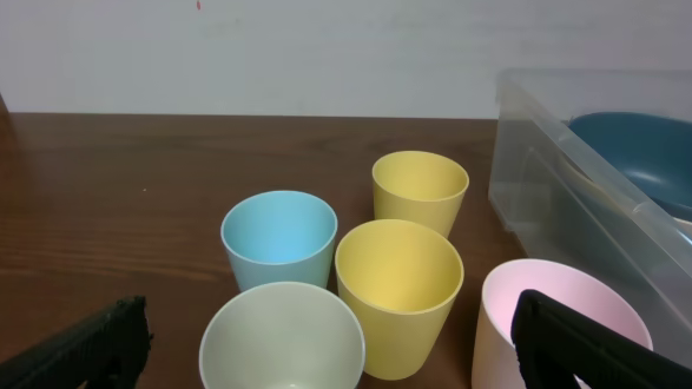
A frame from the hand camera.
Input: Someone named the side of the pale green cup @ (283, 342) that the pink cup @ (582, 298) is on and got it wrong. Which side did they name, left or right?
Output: left
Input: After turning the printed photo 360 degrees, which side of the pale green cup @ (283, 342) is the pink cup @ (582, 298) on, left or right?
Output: right
